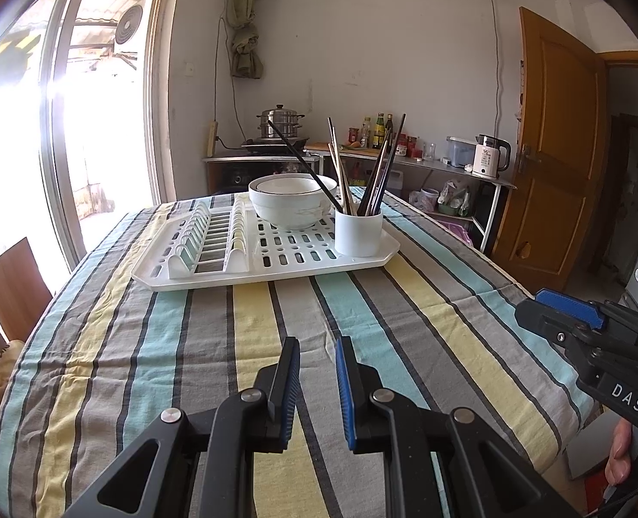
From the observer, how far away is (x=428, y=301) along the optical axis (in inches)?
11.98

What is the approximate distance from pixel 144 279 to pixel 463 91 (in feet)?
6.398

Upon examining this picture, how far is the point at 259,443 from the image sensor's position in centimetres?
6.3

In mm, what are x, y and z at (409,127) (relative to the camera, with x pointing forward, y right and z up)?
(1543, 601, 886)

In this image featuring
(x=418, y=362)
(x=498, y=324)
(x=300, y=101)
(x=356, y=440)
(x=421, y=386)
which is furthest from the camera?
(x=300, y=101)

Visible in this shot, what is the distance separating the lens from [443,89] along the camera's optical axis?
1.354 m

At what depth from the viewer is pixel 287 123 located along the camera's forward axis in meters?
1.463

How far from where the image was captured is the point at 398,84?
1.430 m

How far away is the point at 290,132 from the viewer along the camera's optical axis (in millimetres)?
1498

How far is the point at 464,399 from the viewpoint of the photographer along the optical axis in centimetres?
18.2

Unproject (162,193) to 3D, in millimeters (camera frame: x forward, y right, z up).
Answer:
(1309, -900, 394)

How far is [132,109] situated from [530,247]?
267.2 centimetres

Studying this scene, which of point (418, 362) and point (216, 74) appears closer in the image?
point (418, 362)

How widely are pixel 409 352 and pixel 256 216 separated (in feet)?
1.299

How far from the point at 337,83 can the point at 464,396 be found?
1.891 metres

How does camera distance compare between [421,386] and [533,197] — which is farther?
[533,197]

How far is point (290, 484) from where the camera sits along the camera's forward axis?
0.124 meters

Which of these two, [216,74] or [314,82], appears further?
[314,82]

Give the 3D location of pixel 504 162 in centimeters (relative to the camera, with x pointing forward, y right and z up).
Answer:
(112.5, 101.1, 55.2)

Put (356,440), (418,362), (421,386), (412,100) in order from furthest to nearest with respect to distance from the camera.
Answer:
(412,100) → (418,362) → (421,386) → (356,440)

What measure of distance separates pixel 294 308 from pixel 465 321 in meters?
0.201

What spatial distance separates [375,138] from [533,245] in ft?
4.181

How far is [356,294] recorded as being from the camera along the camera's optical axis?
0.311 meters
